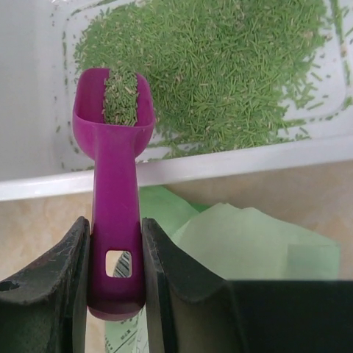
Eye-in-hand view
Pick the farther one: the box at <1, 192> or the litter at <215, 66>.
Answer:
litter
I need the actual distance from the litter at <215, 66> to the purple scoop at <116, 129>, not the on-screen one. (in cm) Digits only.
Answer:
21.6
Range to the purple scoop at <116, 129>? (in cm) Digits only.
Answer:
17.1
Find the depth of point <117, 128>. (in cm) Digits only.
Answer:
17.2
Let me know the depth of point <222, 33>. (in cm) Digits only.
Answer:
35.6
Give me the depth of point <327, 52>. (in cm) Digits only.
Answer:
34.6
